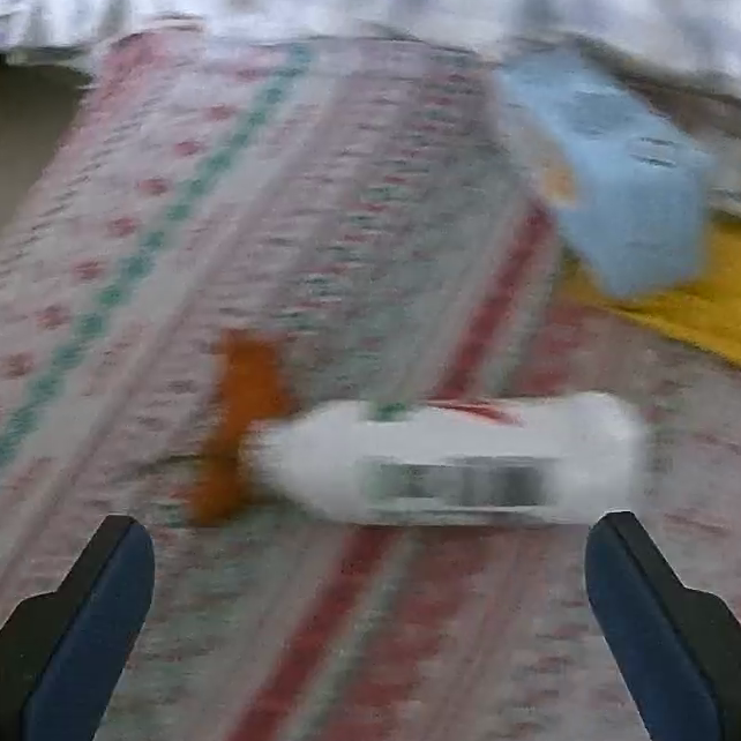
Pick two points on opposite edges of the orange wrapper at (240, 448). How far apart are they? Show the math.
Actual size ≈ 6.7 cm
Edges: (226, 519), (264, 339)
Size in the image = √((264 − 226)² + (519 − 339)²) = 184 px
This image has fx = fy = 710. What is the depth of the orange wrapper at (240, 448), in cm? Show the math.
Depth = focal length × actual size ÷ size in the image = 710 × 6.7 ÷ 184 = 25.9 cm
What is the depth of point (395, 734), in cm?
18.5
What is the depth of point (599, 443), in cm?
19.0
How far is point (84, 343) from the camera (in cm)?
29.3
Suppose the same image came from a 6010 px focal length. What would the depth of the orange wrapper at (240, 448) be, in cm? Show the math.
Depth = focal length × actual size ÷ size in the image = 6010 × 6.7 ÷ 184 = 218.8 cm
